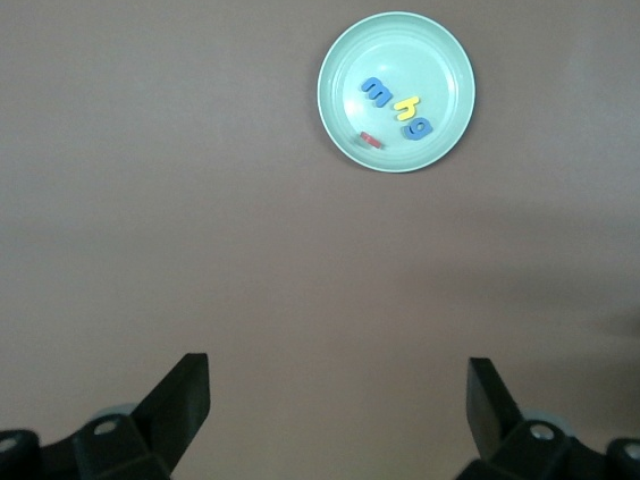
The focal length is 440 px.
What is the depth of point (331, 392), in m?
0.642
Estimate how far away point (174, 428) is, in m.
0.123
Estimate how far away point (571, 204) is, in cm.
59.5
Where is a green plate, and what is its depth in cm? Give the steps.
Pixel: (400, 51)
Edge pixels: (339, 148), (452, 35)
Size in the image = √((452 − 339)² + (148 − 35)²) = 160 px
Real size ≈ 19.9 cm
Distance from the camera = focal length × real size ÷ size in the image = 440 × 19.9 ÷ 160 = 54.7 cm
